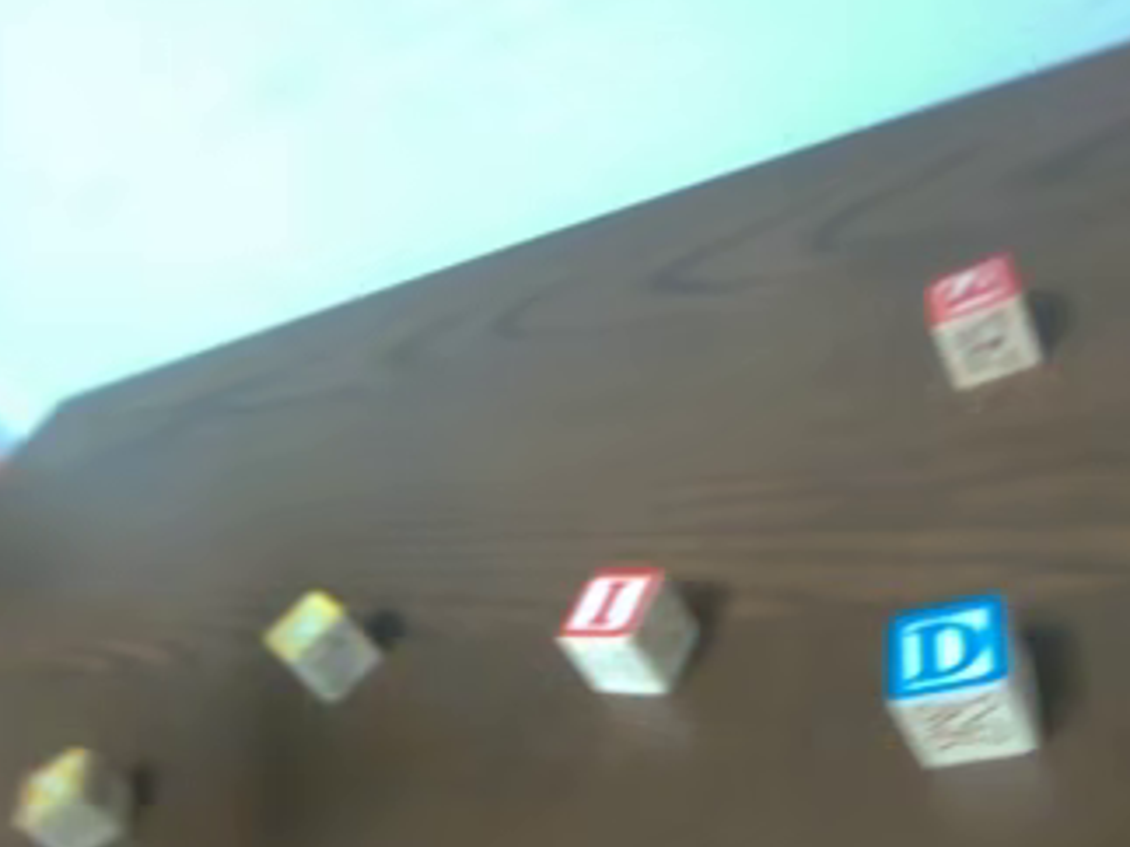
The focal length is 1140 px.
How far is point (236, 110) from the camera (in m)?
0.782
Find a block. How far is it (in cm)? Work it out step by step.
Location: (963, 698)
Opposite edges: (943, 607), (974, 761)
Size in the image = sqrt((974 - 943)^2 + (761 - 607)^2) = 157 px
Actual size: about 4.1 cm
Depth = focal length * actual size / size in the image = 1140 * 4.1 / 157 = 29.8 cm
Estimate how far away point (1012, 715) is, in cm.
28.2
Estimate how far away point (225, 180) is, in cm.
83.0
